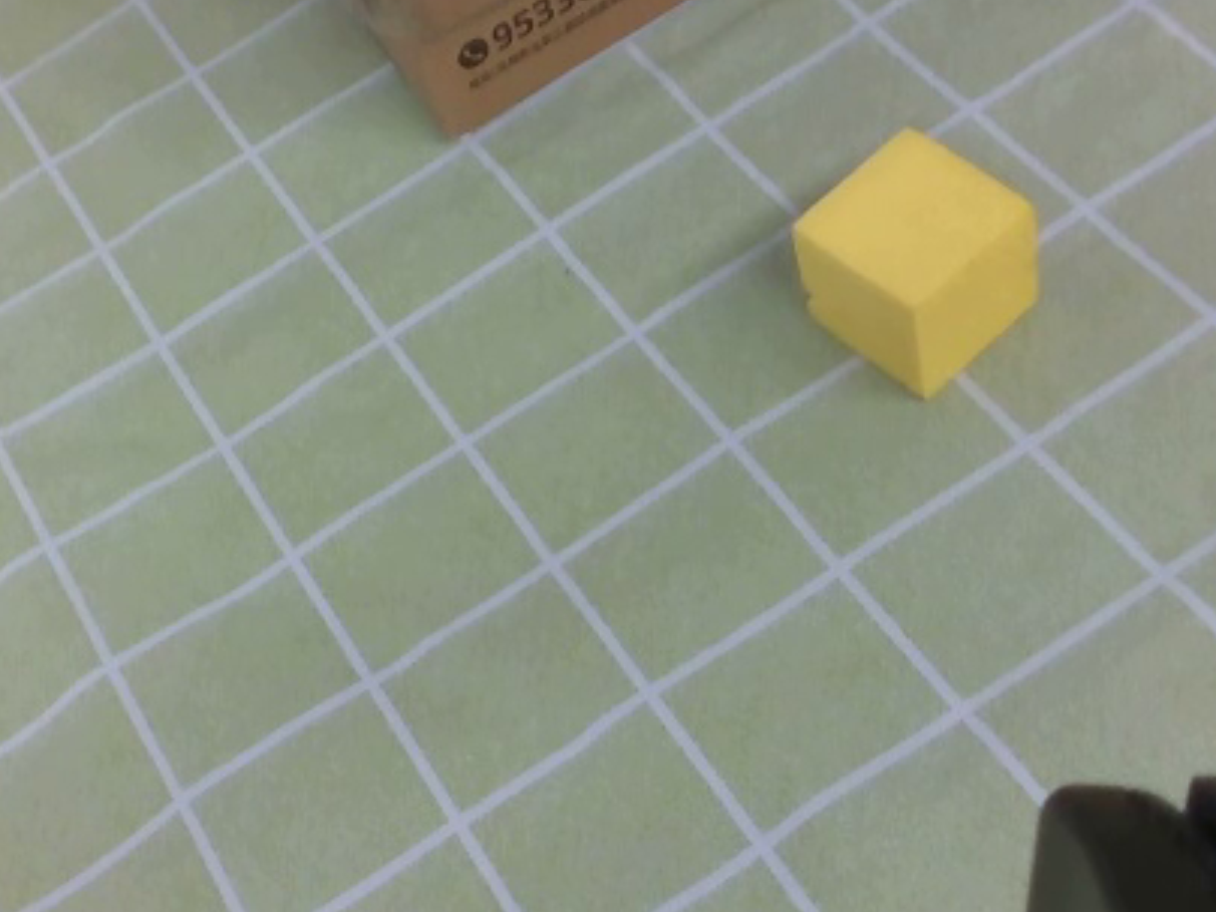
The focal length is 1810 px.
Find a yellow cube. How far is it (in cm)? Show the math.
Position in the image: (919, 251)
Endpoints: (836, 337), (999, 184)
Size in pixels = √((999 - 836)² + (337 - 184)²) = 224 px
True size ≈ 4.9 cm
Distance from the camera = focal length × true size / size in pixels = 1810 × 4.9 / 224 = 39.6 cm
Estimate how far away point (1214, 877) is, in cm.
9.6
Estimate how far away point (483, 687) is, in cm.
39.4
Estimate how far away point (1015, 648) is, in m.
0.37
